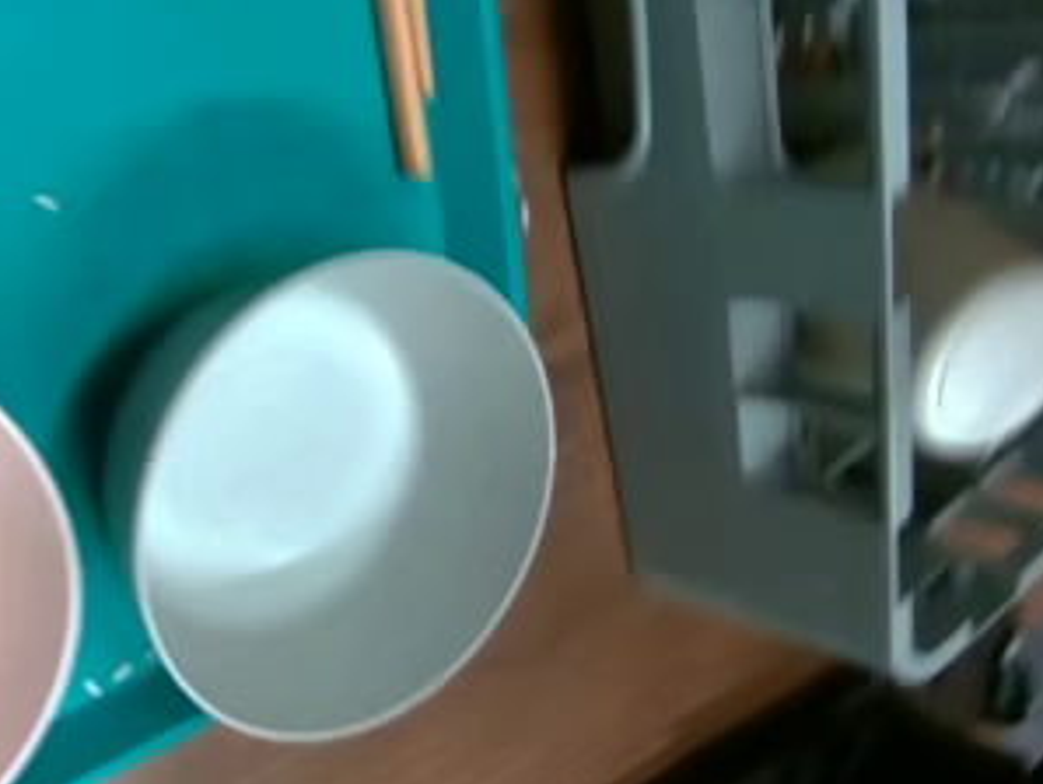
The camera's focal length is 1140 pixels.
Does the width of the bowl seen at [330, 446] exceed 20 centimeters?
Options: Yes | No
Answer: No
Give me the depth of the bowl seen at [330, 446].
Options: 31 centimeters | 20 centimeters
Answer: 31 centimeters
